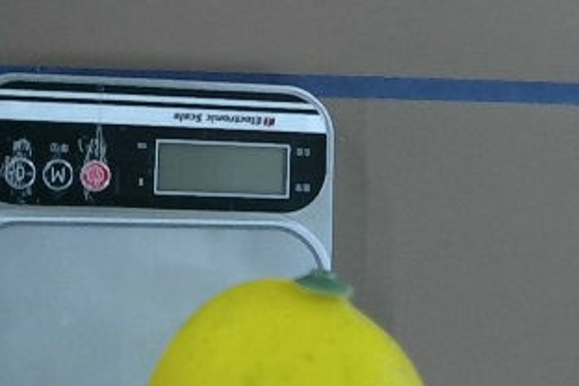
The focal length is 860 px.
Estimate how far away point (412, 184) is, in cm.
37.7
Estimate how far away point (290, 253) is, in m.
0.33
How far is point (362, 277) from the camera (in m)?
0.37
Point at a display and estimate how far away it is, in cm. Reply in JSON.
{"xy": [190, 167], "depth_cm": 34.6}
